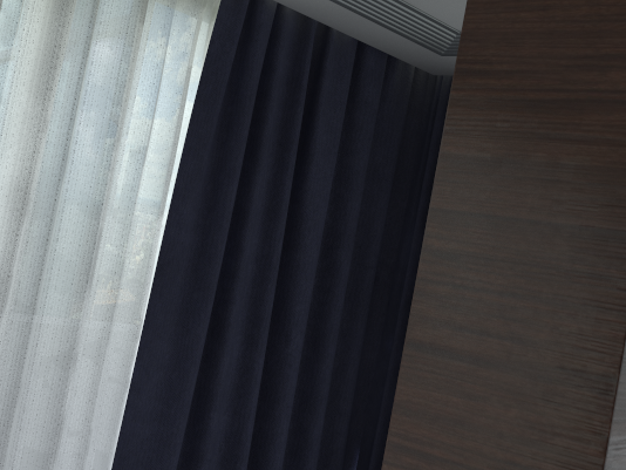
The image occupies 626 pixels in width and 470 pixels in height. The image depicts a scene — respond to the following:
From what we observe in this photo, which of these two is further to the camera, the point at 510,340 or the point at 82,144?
the point at 82,144

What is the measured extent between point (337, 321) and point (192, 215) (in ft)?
2.54

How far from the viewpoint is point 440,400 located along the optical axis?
212 centimetres

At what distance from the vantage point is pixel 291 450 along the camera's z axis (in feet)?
12.4

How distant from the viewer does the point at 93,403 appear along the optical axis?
122 inches

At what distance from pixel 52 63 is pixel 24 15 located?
0.15 metres

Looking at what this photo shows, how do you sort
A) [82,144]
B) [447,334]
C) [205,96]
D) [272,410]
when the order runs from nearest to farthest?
1. [447,334]
2. [82,144]
3. [205,96]
4. [272,410]

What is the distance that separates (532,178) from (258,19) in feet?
5.06

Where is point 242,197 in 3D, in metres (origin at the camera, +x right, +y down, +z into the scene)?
(-0.23, -0.12, 3.43)

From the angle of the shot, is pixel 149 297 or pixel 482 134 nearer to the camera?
pixel 482 134

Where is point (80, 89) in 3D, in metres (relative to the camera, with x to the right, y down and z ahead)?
(-0.64, -0.40, 2.93)

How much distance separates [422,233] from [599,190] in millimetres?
2024

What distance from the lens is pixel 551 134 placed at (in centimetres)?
204

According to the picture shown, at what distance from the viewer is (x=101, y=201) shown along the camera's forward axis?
2984mm

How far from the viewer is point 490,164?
2127 millimetres

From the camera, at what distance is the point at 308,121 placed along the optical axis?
362cm

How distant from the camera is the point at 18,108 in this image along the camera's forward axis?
9.31 feet

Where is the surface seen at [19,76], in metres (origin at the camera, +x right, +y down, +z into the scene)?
(-0.79, -0.43, 2.84)

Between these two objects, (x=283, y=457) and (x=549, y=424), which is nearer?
(x=549, y=424)

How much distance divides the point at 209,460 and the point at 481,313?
5.24 feet

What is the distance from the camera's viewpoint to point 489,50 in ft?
7.12

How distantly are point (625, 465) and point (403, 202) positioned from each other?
2.20m

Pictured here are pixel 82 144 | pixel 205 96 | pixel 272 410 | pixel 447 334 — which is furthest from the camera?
pixel 272 410
